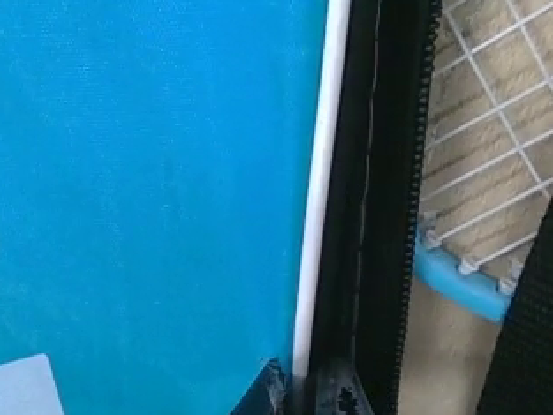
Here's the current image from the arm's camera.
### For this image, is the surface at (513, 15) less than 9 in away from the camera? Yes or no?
Yes

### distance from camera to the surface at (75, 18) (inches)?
Approximately 5.5 in

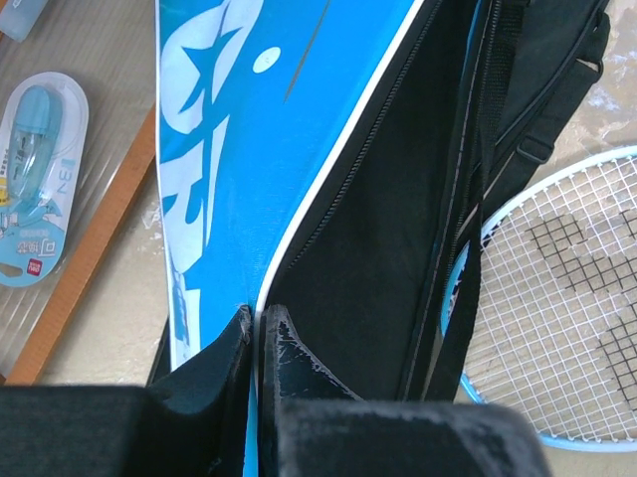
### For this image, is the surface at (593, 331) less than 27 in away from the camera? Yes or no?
Yes

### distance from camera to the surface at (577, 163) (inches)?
Approximately 12.1 in

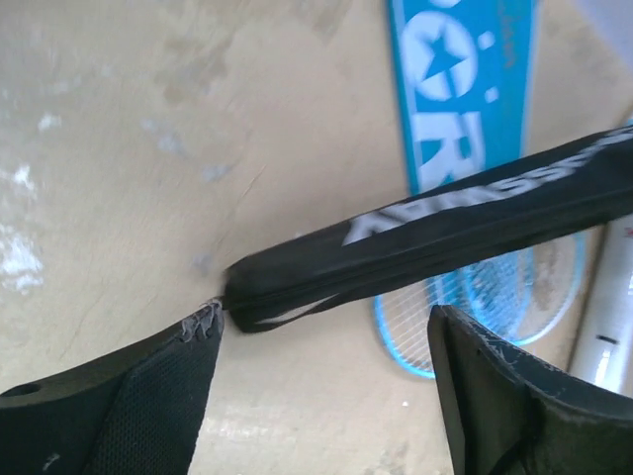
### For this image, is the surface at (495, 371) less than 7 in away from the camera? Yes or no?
Yes

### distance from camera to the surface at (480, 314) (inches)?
Approximately 18.4 in

